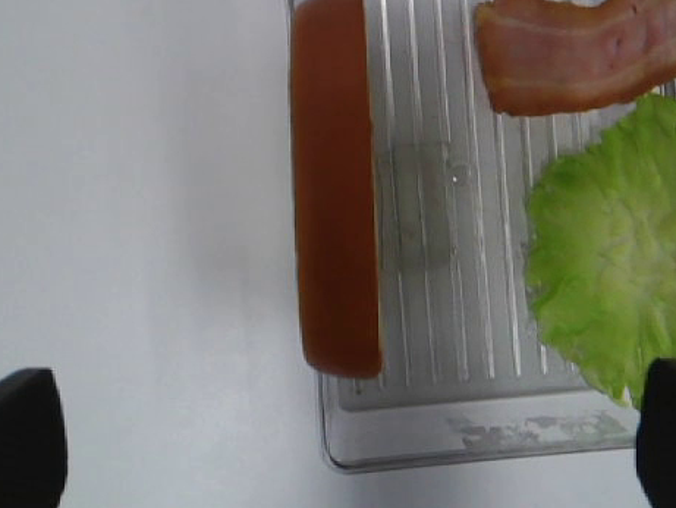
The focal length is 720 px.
camera distance difference the spot at <518, 263> vs the spot at <8, 450>: 0.197 m
distance camera to the spot at <62, 438>: 0.121 m
nearer item, the spot at <53, 303> vs the spot at <338, 176>: the spot at <338, 176>
